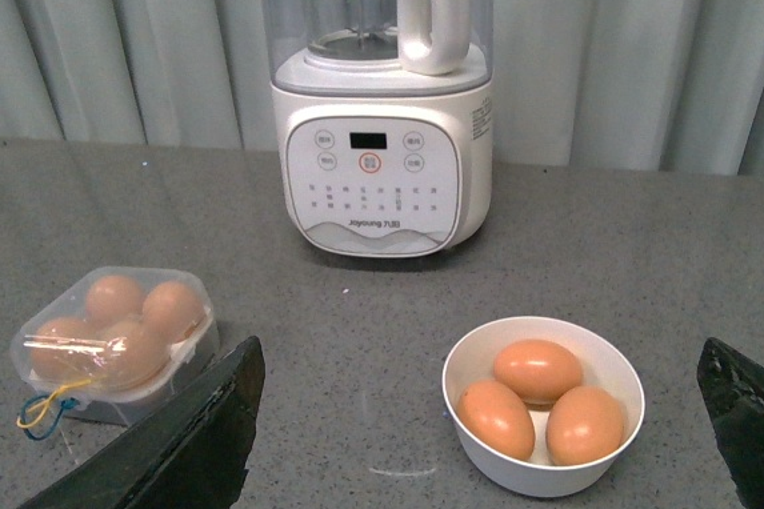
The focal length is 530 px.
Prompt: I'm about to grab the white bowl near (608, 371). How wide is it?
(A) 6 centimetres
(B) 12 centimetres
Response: B

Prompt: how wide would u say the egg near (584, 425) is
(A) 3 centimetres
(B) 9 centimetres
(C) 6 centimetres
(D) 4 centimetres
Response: D

